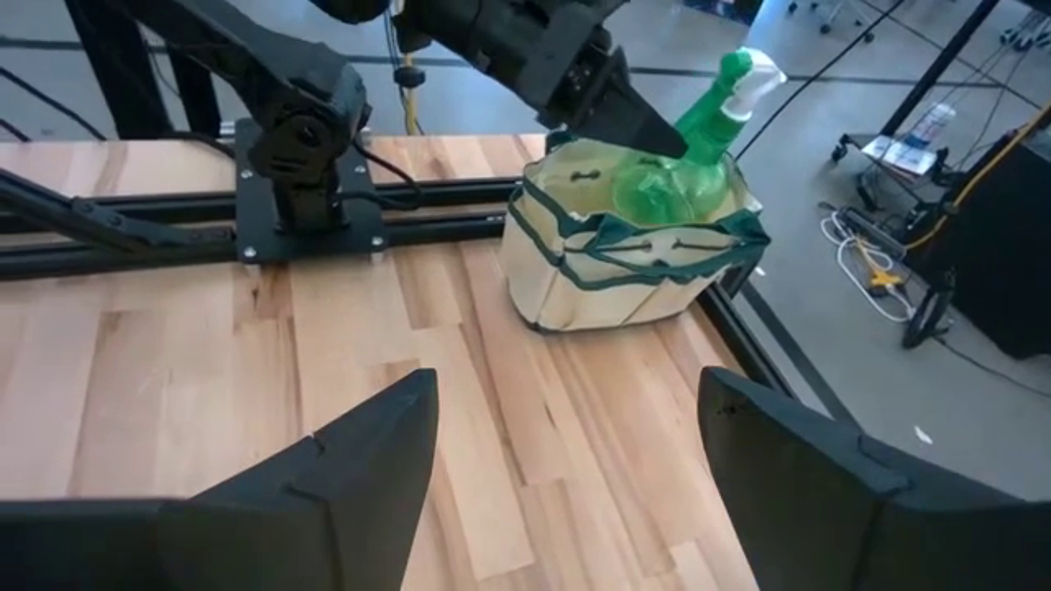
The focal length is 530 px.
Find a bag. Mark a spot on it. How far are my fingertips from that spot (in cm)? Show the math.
Where the fingertips would meet: pixel (573, 388), depth ≈ 10.9 cm
Bag: pixel (603, 273), depth ≈ 40.0 cm
Forward = object depth - fingertip depth = 40.0 - 10.9 = 29.1 cm
Right of the fingertips ≈ 5.0 cm
Down from the fingertips ≈ -3.7 cm
Distance = √(forward² + right² + down²) = √(29.1² + 5.0² + (-3.7)²) = 29.8 cm
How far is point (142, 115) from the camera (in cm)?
83.3
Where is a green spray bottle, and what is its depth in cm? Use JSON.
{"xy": [669, 189], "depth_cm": 40.2}
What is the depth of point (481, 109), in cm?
236.1
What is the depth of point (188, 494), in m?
0.340
